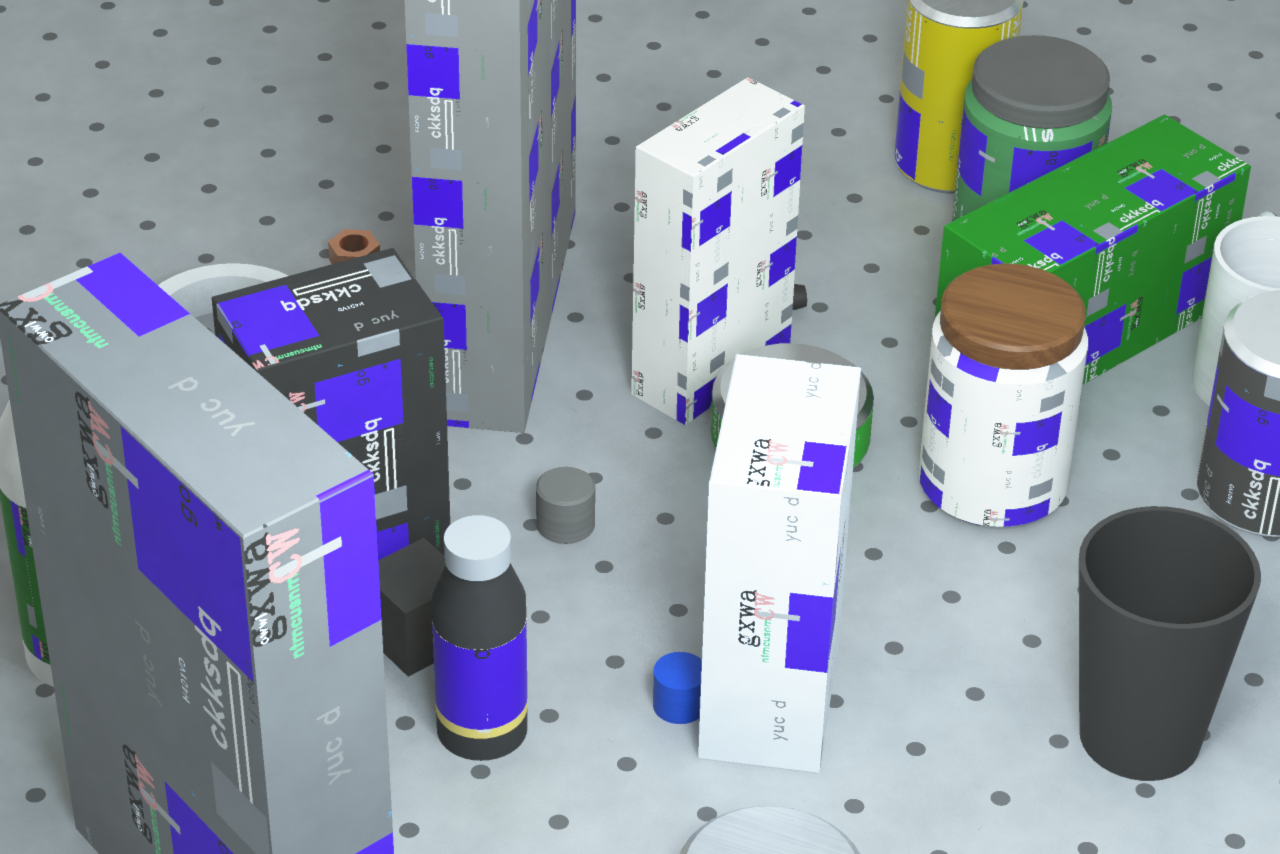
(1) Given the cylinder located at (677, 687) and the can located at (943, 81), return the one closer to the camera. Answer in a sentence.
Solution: In the depth comparison of the cylinder located at (677, 687) and the can located at (943, 81), the closer one is the cylinder.
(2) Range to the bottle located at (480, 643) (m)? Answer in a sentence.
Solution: Measured from the camera, the bottle located at (480, 643) is 1.37 m away.
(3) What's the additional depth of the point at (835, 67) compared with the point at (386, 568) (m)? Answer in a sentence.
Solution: The distance from the camera to the point at (835, 67) minus the distance to the point at (386, 568) comes out to 0.42 m.
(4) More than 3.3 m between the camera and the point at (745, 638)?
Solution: no
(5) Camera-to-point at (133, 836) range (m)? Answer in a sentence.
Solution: Relative to the camera, the point at (133, 836) sits at a depth of 1.32 m.
